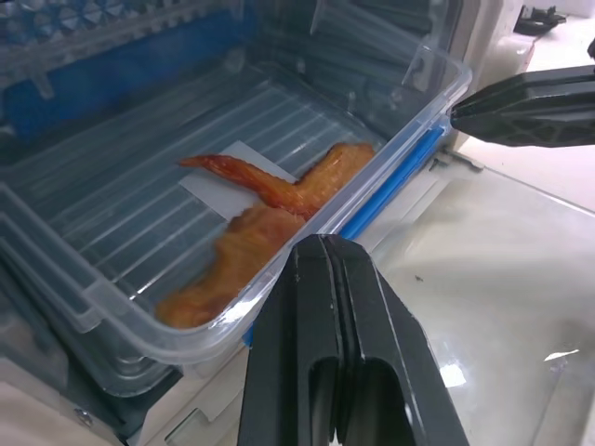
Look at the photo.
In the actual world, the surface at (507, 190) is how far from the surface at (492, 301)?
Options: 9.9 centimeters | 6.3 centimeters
9.9 centimeters
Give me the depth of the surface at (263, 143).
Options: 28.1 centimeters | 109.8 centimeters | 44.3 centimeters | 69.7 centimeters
28.1 centimeters
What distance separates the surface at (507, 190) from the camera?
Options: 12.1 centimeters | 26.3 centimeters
26.3 centimeters
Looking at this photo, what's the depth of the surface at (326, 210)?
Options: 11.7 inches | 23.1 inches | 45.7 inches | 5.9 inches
5.9 inches
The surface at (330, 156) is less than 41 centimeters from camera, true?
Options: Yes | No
Yes
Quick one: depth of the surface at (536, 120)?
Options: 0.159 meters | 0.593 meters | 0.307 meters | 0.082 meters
0.159 meters
